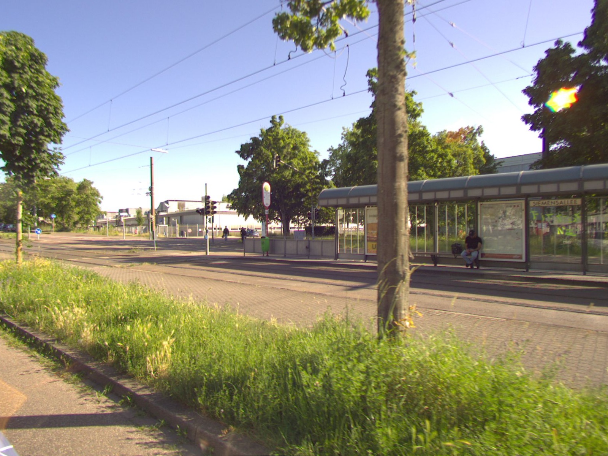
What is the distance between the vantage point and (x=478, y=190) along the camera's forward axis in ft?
38.6

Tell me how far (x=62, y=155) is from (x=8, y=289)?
4437mm

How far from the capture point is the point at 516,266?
12.4 metres

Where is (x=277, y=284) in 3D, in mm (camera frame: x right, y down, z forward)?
(-731, 1452, 10066)

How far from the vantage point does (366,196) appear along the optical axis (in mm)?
14023

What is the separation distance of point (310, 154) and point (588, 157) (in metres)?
25.1

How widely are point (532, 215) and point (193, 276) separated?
34.8 ft

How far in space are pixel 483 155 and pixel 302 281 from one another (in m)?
29.5

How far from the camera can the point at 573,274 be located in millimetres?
11501

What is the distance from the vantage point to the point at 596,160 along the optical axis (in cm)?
2239

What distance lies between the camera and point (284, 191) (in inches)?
1385

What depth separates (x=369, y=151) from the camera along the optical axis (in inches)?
1098

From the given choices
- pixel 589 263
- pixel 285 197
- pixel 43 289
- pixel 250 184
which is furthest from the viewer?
pixel 250 184

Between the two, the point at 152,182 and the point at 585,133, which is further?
the point at 152,182

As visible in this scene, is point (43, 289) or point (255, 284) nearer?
point (43, 289)

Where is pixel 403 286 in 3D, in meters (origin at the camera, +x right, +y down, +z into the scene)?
(2.50, 1.43, 9.80)

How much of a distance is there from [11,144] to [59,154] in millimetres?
1117

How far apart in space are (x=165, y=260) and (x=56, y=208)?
211 feet

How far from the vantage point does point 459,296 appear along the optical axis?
8.17m

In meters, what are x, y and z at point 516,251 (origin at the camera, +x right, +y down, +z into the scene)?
(6.56, 0.70, 12.34)

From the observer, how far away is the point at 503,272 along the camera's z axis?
1187 centimetres

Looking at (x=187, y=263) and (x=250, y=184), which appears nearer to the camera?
(x=187, y=263)

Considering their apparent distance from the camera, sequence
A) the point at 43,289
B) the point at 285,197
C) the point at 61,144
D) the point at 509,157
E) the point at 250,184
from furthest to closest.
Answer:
the point at 509,157 → the point at 250,184 → the point at 285,197 → the point at 61,144 → the point at 43,289
